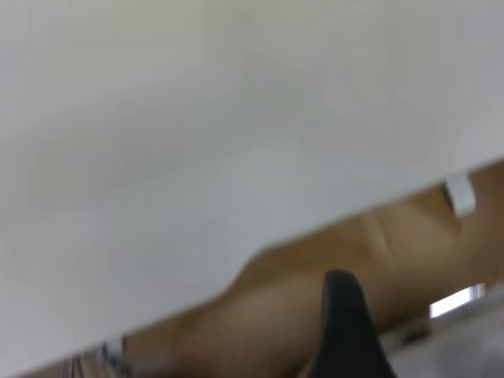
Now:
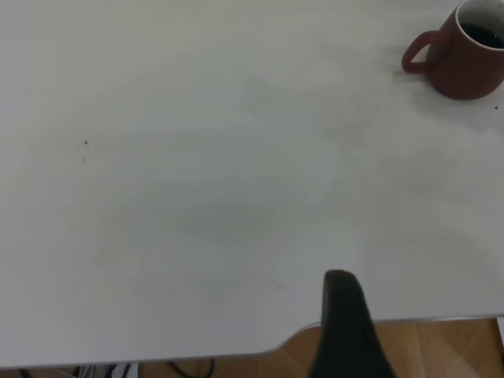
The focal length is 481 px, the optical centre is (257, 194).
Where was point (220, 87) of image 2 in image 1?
[83, 13]
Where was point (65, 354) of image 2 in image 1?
[15, 358]
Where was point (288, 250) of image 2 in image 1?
[214, 181]
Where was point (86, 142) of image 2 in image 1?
out of view
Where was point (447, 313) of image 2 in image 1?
[383, 197]
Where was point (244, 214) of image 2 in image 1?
[156, 156]
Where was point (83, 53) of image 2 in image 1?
out of view
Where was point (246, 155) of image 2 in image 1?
[137, 88]
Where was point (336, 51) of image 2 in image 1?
out of view
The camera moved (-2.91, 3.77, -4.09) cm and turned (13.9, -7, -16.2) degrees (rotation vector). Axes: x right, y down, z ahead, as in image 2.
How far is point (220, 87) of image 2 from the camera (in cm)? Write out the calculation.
Same point in image 1: (83, 13)
Lens distortion: small
With the camera's turn undone = (83, 13) rotated by (-13.9, 7, 16.2) degrees = (191, 110)
Parallax in x = 191 − 220 = -29 px
Pixels from centre = 191 − 257 = -66 px
Depth = (focal length × move right − pixels from centre × move ahead) / parallax = (481 × (-2.91) − (-66) × (-4.09)) / (-29) = (-1399.71 − 269.94) / (-29) = -1669.65 / (-29) = 57.6 cm
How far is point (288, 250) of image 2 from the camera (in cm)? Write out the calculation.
Same point in image 1: (214, 181)
Lens distortion: small
With the camera's turn undone = (214, 181) rotated by (-13.9, 7, 16.2) degrees = (261, 294)
Parallax in y = 294 − 250 = 44 px
Pixels from centre = 294 − 194 = 100 px
Depth = (focal length × move down − pixels from centre × move ahead) / parallax = (481 × 3.77 − 100 × (-4.09)) / 44 = (1813.37 − (-409)) / 44 = 2222.37 / 44 = 50.5 cm
